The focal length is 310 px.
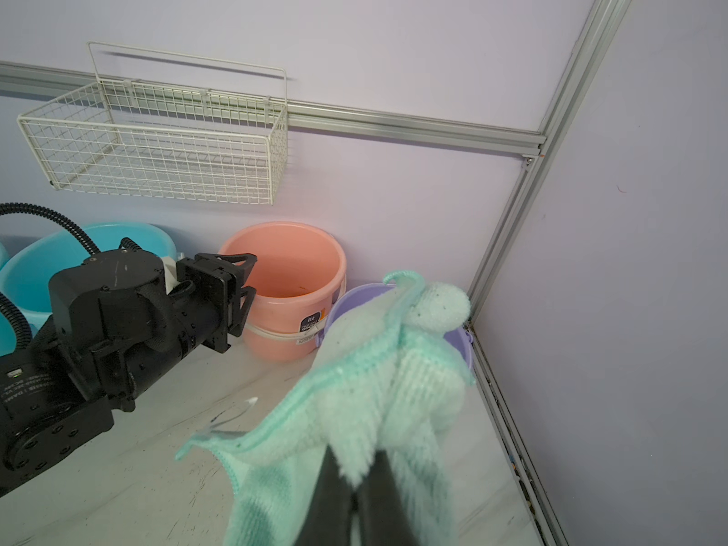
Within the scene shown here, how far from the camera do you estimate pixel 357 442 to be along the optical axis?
2.79 inches

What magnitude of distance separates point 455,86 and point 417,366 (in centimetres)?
52.3

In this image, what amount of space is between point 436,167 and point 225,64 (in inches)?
14.81

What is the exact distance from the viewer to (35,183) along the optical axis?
0.509 meters

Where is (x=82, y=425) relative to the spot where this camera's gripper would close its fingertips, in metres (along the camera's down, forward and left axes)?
(0.060, 0.133, 0.214)

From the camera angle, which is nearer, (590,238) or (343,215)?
(590,238)

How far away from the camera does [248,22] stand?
407 mm

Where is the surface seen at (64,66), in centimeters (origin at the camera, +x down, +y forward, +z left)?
(-27.2, 40.9, 42.3)

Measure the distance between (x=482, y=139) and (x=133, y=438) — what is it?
710 mm

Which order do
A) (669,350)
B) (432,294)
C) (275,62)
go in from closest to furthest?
(432,294) < (669,350) < (275,62)

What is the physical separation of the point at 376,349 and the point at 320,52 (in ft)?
1.588

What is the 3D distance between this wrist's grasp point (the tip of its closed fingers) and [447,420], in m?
0.029

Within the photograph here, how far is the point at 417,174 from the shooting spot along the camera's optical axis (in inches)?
22.74

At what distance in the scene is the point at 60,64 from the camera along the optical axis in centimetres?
40.6

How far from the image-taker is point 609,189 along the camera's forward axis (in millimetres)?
448

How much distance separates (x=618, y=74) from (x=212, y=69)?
1.893 feet

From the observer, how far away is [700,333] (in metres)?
0.344

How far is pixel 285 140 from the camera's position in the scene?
46.9cm

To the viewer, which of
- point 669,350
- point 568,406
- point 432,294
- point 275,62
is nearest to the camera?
point 432,294

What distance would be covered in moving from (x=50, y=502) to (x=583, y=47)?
0.941 m

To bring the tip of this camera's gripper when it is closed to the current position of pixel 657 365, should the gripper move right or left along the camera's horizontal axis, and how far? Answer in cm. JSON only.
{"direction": "right", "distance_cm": 35.5}

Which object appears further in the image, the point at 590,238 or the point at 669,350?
the point at 590,238

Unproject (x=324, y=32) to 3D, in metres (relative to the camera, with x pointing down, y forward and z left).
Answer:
(-0.317, 0.425, 0.057)

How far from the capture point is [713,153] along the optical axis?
334mm

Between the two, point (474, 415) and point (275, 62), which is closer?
point (275, 62)

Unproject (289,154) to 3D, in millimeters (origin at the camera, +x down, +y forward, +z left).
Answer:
(-195, 533, 133)

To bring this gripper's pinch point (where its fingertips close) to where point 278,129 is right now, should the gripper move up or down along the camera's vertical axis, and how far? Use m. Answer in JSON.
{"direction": "up", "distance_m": 0.228}
